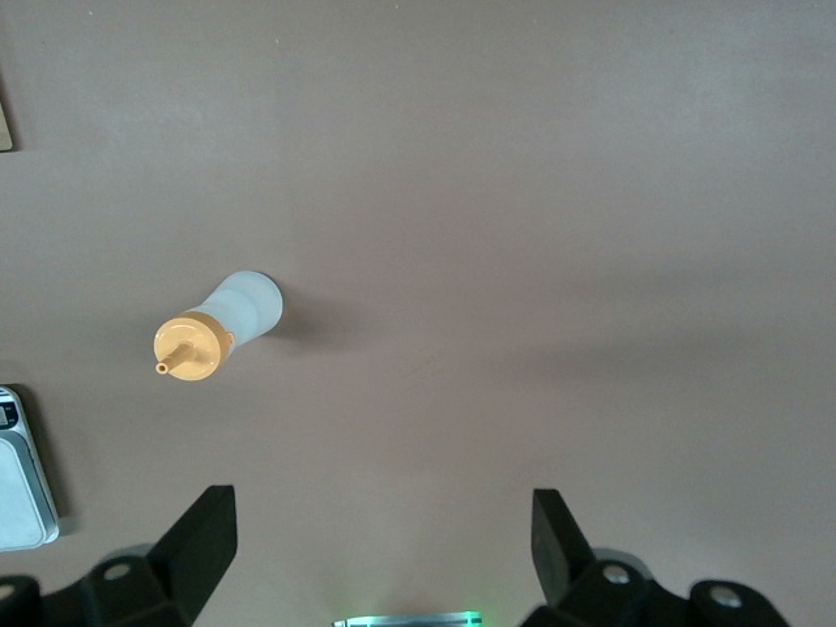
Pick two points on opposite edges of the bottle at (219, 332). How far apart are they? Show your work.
Physical size ~ 4.6 cm
Opposite edges: (200, 305), (233, 351)
Size in the image = sqrt((233 - 200)**2 + (351 - 305)**2) = 57 px
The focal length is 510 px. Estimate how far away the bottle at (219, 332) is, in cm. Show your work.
Depth = focal length * physical size / size in the image = 510 * 4.6 / 57 = 41.2 cm
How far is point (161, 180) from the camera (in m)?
0.51
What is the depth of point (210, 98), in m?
0.49
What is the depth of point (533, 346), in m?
0.55
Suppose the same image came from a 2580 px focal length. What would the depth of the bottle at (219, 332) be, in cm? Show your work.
Depth = focal length * physical size / size in the image = 2580 * 4.6 / 57 = 208.2 cm
